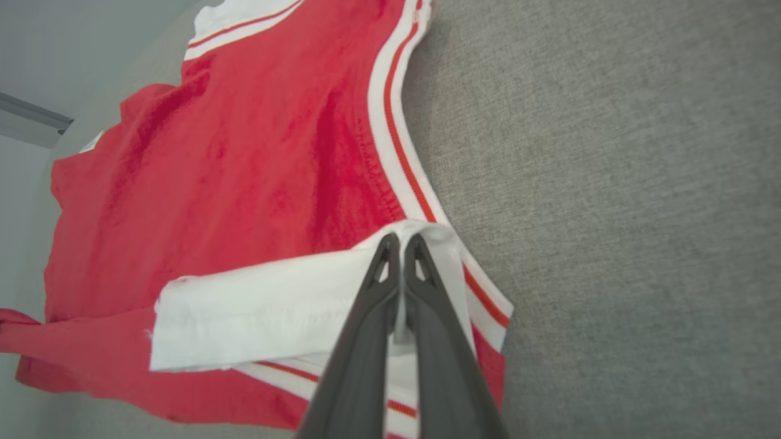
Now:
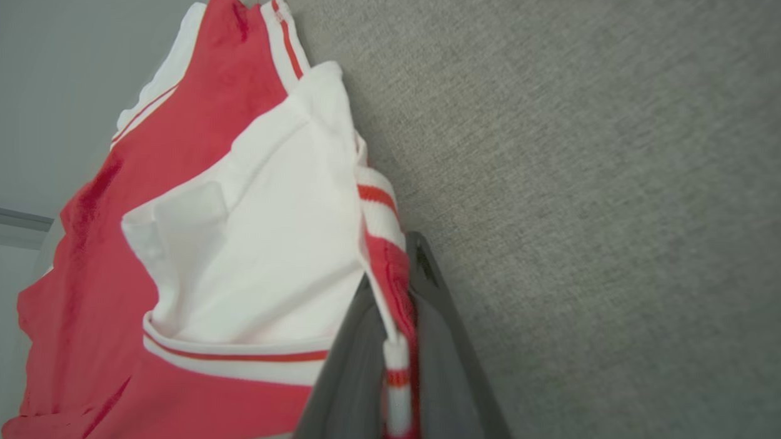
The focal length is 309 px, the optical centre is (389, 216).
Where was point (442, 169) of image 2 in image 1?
[730, 326]
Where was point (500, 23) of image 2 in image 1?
out of view
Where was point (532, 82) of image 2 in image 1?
out of view
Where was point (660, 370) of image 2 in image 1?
out of view
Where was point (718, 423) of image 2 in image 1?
out of view
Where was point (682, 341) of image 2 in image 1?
out of view
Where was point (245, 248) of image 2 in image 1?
hidden
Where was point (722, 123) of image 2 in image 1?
out of view
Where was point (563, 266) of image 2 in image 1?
out of view
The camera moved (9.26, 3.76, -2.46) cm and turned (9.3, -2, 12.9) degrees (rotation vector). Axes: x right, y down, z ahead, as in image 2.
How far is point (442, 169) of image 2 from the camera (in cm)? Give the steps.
Same point in image 1: (730, 326)
Lens distortion: too large to triangulate
Estimated depth ≈ 10.2 cm
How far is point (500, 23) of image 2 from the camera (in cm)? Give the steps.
Same point in image 1: out of view, so can't triangulate
Estimated depth ≈ 10.1 cm
